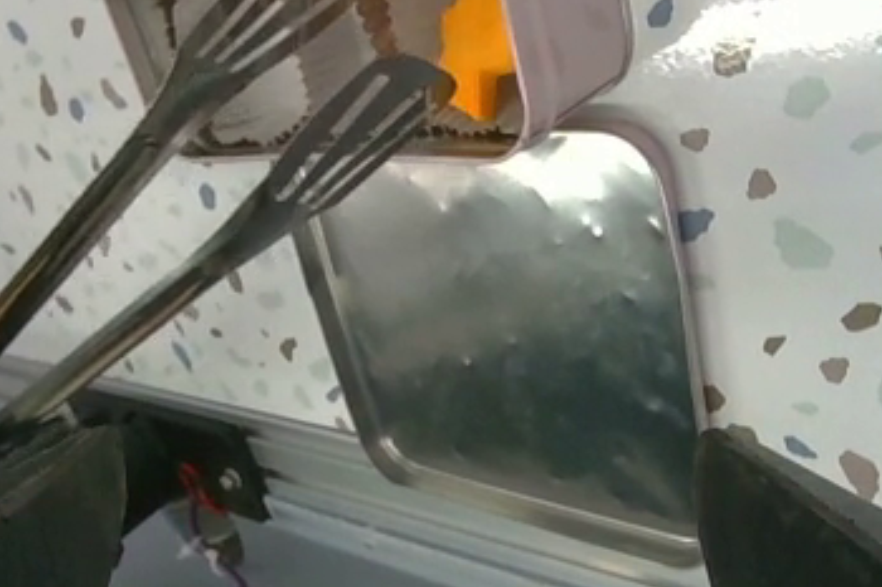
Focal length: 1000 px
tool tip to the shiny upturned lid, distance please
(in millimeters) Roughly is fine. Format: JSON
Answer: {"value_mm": 250}
